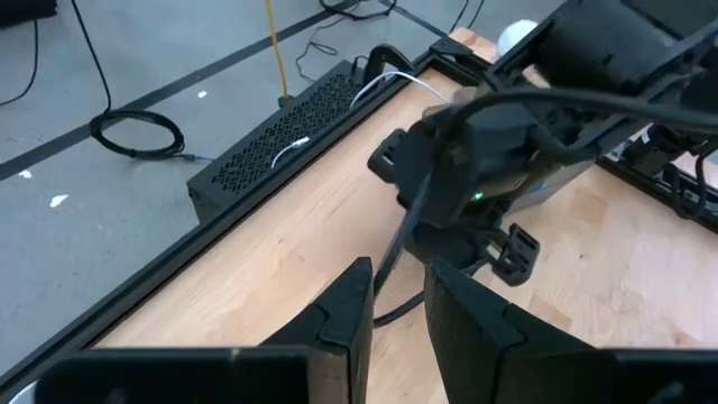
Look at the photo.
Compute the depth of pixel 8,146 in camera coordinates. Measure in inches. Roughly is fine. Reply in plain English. Pixel 8,146 is at a depth of 52 inches.
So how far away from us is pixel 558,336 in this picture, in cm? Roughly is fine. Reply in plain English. Pixel 558,336 has a depth from the camera of 6 centimetres.
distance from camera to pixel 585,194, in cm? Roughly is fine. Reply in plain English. Pixel 585,194 has a depth from the camera of 52 centimetres.
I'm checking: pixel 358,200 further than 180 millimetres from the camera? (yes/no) yes
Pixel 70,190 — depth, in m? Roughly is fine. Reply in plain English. The range from the camera to pixel 70,190 is 1.27 metres.
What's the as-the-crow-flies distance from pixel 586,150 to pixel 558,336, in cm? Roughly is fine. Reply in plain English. Pixel 586,150 and pixel 558,336 are 17 centimetres apart.
